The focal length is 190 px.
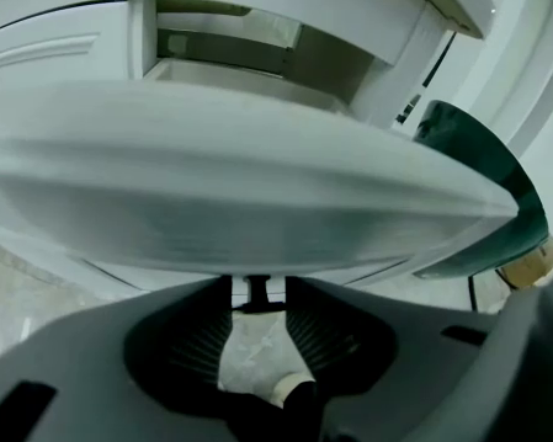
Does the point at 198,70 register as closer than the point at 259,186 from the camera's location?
No

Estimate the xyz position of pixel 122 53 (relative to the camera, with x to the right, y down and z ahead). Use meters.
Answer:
(-0.159, -0.167, 0.104)

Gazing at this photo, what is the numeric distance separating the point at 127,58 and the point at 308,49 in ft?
1.36

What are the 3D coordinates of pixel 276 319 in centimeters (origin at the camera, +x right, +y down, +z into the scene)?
(0.3, 32.6, 59.4)

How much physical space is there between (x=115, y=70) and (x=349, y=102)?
0.32m

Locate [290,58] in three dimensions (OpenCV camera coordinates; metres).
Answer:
(0.050, -0.477, 0.421)

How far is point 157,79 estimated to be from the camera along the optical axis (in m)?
0.15

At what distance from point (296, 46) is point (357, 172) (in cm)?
57.6

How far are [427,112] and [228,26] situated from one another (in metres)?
0.76

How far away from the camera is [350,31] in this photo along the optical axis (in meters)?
0.12

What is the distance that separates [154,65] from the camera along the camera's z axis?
0.15 meters

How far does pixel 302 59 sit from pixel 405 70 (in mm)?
323

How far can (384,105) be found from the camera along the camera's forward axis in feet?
0.68

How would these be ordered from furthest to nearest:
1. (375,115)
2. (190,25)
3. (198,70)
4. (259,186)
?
(190,25), (375,115), (198,70), (259,186)

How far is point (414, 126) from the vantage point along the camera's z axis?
3.055ft

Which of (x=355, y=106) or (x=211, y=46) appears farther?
(x=211, y=46)

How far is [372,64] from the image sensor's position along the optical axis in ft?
0.60

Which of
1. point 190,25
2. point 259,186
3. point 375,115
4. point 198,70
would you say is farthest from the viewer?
point 190,25

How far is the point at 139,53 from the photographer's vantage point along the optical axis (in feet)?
0.38

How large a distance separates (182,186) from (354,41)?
0.739 ft

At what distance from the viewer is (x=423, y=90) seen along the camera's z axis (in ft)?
2.50

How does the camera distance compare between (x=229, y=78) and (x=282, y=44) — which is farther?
(x=282, y=44)

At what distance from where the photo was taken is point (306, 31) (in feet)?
1.07
